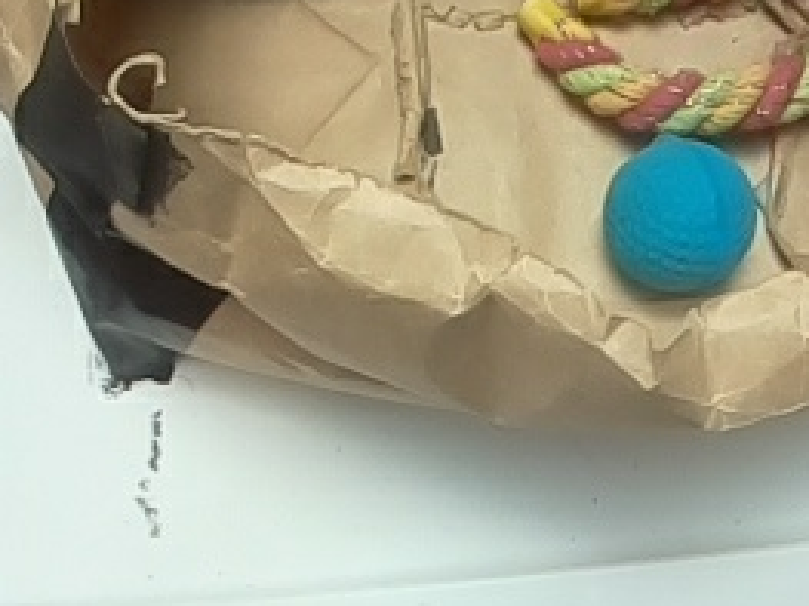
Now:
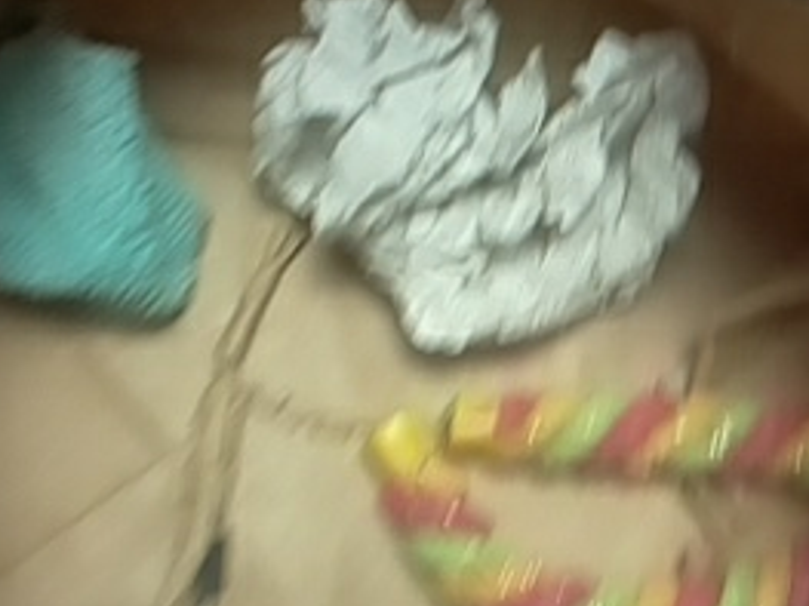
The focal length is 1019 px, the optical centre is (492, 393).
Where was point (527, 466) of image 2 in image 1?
[640, 15]
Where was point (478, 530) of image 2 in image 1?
[610, 62]
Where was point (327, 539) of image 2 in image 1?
[503, 97]
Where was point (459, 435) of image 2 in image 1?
[583, 0]
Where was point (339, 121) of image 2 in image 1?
out of view
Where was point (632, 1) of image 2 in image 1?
out of view
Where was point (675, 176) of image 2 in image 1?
out of view
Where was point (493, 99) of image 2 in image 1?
out of view
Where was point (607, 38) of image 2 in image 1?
out of view
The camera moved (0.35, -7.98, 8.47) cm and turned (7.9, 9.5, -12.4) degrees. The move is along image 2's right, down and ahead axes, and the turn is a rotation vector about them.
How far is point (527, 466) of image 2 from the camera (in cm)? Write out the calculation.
Same point in image 1: (640, 15)
Lens distortion: small
Corrected for the turn = (640, 15) rotated by (-7.9, -9.5, 12.4) degrees = (527, 192)
Disparity in y = 192 - 466 = -274 px
Pixels from centre = 192 - 393 = -201 px
Depth = (focal length × move down - pixels from centre × move ahead) / disparity = (1019 × (-7.98) - (-201) × 8.47) / (-274) = (-8131.62 - (-1702.47)) / (-274) = -6429.15 / (-274) = 23.5 cm
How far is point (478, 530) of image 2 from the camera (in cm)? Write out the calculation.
Same point in image 1: (610, 62)
Lens distortion: small
Corrected for the turn = (610, 62) rotated by (-7.9, -9.5, 12.4) degrees = (491, 227)
Disparity in y = 227 - 530 = -303 px
Pixels from centre = 227 - 393 = -166 px
Depth = (focal length × move down - pixels from centre × move ahead) / disparity = (1019 × (-7.98) - (-166) × 8.47) / (-303) = (-8131.62 - (-1406.02)) / (-303) = -6725.6 / (-303) = 22.2 cm
